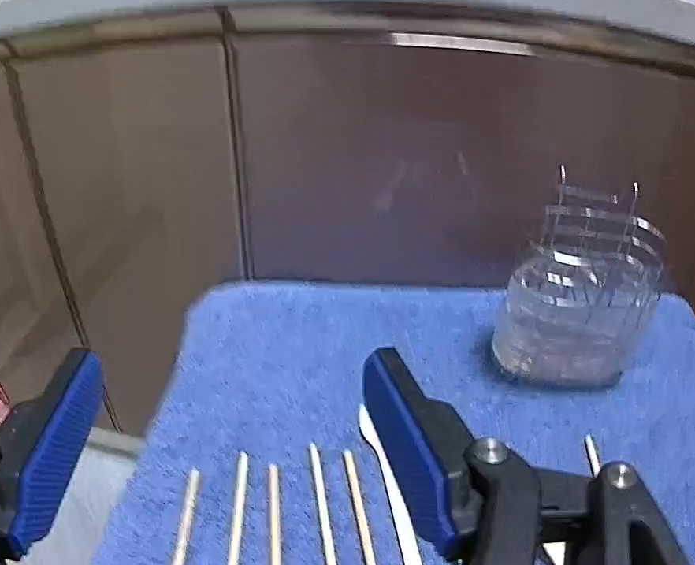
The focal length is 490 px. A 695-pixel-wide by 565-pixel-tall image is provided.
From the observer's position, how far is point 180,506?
1.005ft

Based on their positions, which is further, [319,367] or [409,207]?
[409,207]

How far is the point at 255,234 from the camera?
0.509 m

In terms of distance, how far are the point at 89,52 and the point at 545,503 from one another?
1.655ft

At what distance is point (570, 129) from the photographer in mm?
422

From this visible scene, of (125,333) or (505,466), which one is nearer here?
(505,466)

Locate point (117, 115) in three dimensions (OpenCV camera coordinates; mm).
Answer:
(-232, -171, 433)

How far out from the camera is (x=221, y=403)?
0.390 meters

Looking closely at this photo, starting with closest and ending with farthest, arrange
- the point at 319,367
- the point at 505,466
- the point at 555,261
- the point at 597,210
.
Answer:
the point at 505,466
the point at 555,261
the point at 319,367
the point at 597,210

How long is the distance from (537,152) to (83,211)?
1.655 feet

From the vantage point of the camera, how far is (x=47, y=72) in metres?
0.403

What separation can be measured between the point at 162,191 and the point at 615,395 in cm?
50.8

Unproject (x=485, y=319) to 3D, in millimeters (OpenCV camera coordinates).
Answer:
(144, 40, 490)

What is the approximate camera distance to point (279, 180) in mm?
471

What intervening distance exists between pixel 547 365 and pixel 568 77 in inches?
10.13

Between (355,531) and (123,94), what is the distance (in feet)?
1.454

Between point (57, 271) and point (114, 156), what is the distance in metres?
0.209

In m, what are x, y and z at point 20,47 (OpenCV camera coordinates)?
(-0.339, -0.250, 0.384)

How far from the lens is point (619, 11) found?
13.50 inches

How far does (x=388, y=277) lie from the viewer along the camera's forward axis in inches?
20.99

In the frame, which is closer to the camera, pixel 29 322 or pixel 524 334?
pixel 524 334

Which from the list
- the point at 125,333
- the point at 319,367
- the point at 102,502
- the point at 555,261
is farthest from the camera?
the point at 102,502

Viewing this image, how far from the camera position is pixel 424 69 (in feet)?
1.310
